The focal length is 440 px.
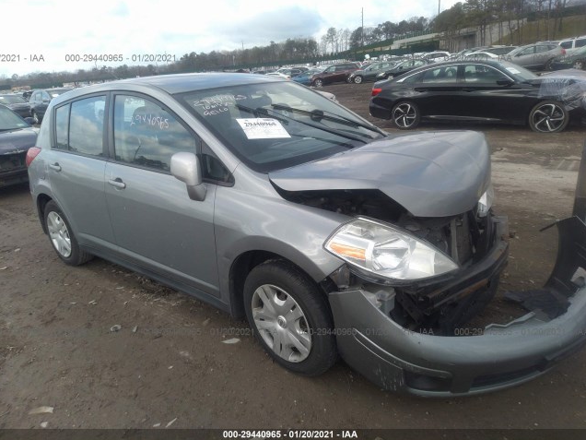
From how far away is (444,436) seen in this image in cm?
220

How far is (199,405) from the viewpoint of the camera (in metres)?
2.51

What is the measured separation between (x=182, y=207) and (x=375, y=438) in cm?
180

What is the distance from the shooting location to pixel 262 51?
60505 mm

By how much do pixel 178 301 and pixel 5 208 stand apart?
15.8 ft

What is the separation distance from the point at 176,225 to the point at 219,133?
2.29 feet

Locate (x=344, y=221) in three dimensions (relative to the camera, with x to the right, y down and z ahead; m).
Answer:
(0.27, 0.01, 2.27)

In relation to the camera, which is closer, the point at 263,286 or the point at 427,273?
the point at 427,273

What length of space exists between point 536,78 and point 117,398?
10.1m

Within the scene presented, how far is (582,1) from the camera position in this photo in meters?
44.8

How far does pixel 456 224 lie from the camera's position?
8.43 ft

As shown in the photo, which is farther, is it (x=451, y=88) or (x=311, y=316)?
(x=451, y=88)

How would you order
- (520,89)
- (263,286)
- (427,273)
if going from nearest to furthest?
(427,273)
(263,286)
(520,89)

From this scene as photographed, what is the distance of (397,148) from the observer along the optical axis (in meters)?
2.77

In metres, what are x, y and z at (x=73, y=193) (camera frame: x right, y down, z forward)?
(-1.97, -0.24, 3.91)

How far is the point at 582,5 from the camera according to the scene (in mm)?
46132

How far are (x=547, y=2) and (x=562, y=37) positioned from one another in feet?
14.2

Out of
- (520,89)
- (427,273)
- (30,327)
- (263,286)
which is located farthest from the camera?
(520,89)

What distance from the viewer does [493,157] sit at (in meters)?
7.78

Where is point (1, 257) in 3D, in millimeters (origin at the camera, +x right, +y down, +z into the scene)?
(-3272, 424, 4903)

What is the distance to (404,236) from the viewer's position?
2.22 meters

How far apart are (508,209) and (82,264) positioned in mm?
4761

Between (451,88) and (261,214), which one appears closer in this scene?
(261,214)
